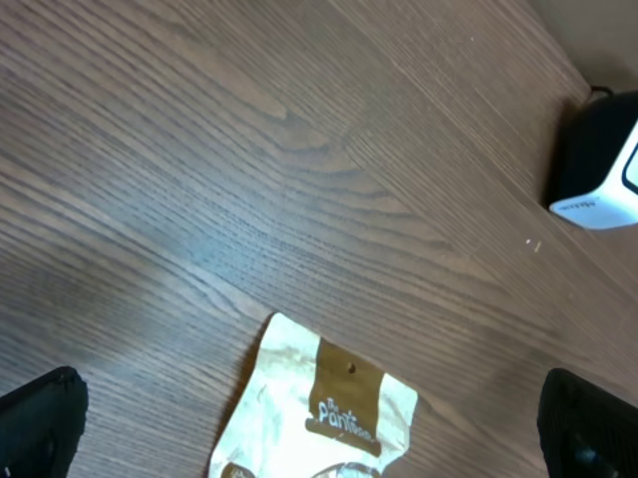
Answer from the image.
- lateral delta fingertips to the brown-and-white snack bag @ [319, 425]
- Right 0.8 centimetres
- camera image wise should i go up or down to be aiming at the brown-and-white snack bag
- Down
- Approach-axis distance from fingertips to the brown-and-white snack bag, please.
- 13.4 centimetres
